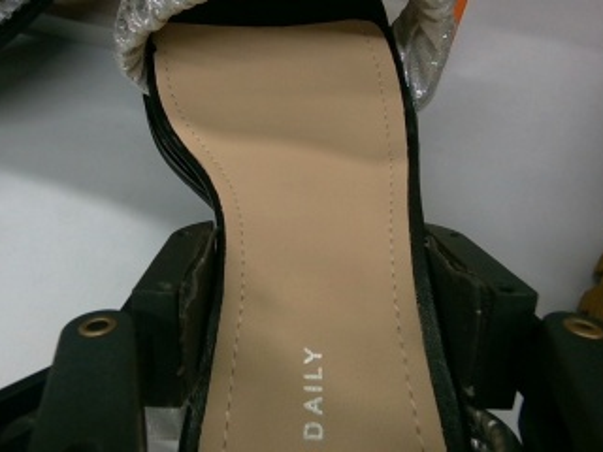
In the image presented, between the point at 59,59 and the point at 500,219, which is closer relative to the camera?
the point at 500,219

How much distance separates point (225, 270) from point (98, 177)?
0.378 feet

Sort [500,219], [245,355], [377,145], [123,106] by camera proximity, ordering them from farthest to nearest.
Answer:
[123,106]
[500,219]
[377,145]
[245,355]

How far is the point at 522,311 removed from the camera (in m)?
0.067

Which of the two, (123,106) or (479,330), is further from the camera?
(123,106)

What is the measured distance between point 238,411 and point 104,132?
15.3cm

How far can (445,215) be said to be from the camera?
0.160 metres

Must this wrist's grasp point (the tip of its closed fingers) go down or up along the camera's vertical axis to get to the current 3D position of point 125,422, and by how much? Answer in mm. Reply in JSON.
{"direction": "down", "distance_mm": 17}

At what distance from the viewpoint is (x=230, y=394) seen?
6.5cm

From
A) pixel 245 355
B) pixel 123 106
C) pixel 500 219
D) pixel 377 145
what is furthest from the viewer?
pixel 123 106

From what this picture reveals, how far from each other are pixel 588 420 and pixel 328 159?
0.217 ft

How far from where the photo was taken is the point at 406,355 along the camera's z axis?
0.073m

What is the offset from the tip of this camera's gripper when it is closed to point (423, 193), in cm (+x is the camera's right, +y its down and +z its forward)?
(4.6, -1.9, 5.1)

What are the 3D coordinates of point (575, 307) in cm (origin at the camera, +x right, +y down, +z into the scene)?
(9.4, 2.8, 14.7)

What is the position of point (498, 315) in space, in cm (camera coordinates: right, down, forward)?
(3.1, 1.4, 6.8)

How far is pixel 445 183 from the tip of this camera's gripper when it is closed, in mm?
80

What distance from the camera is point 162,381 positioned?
6.7 centimetres

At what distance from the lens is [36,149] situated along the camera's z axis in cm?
17.2

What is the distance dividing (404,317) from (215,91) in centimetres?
7.3

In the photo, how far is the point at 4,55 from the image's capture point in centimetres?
19.4

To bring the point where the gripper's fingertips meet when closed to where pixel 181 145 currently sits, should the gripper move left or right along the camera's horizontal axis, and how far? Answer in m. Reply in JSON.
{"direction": "left", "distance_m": 0.031}

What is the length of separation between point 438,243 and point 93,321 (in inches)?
2.63

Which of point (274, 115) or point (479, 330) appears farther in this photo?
point (274, 115)

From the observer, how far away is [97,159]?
170 millimetres

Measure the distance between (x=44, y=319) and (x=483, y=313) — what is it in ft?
0.477

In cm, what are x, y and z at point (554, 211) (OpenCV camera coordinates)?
(9.6, -0.5, 16.1)

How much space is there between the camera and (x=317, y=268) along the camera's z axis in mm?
82
